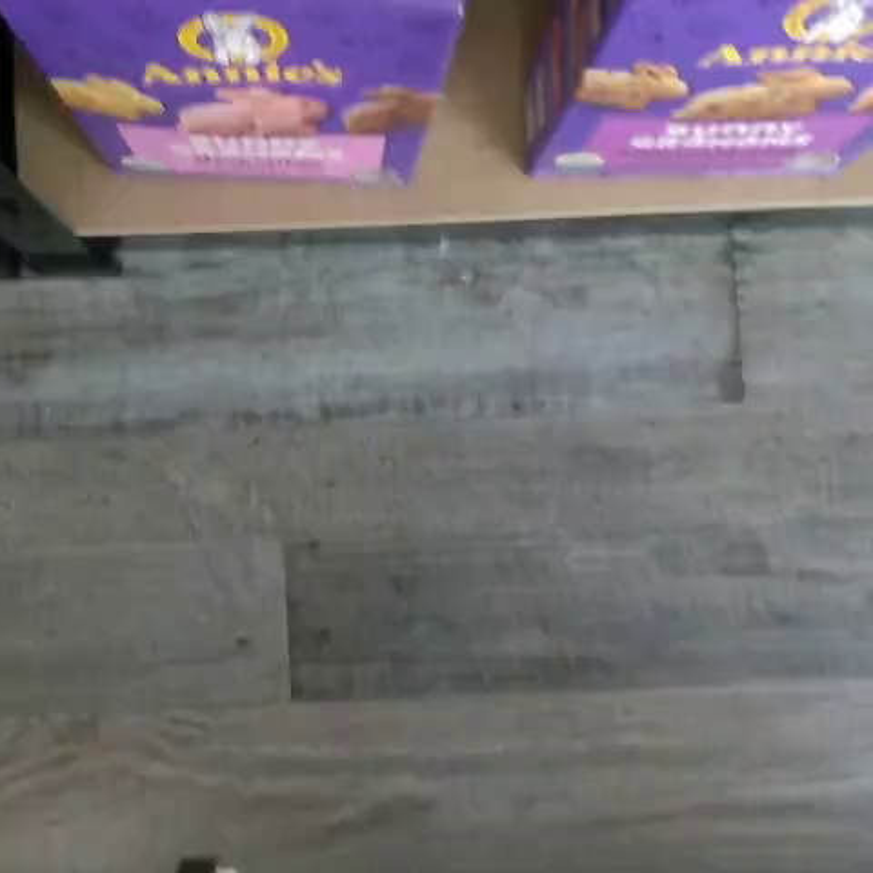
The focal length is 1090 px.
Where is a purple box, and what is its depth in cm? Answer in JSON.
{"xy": [277, 90], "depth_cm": 38.1}
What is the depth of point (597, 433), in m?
0.57
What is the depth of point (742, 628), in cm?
56.1
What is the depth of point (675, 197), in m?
0.51
